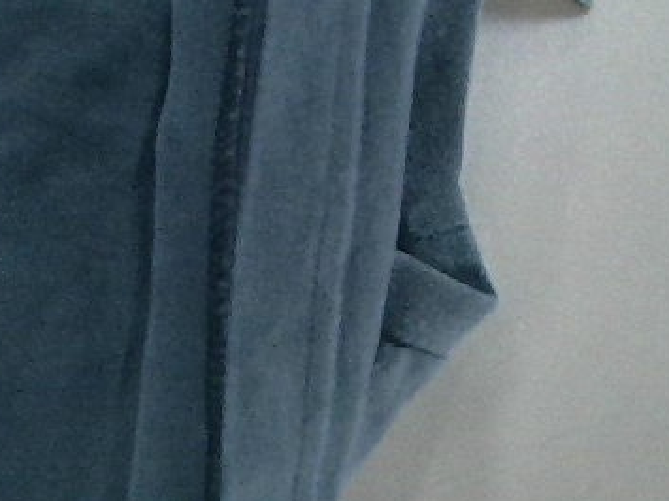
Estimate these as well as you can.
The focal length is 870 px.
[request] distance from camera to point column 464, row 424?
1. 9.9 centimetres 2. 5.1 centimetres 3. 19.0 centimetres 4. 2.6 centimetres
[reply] 3. 19.0 centimetres
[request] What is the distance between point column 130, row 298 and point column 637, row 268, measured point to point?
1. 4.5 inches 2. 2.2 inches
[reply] 1. 4.5 inches
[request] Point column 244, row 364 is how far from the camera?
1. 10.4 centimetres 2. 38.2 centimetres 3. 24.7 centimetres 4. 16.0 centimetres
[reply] 4. 16.0 centimetres
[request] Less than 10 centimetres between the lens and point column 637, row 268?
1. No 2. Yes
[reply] 1. No
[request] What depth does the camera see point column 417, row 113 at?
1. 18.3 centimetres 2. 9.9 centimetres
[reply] 1. 18.3 centimetres
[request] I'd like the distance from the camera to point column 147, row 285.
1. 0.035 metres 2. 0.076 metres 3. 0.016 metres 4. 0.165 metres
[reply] 4. 0.165 metres
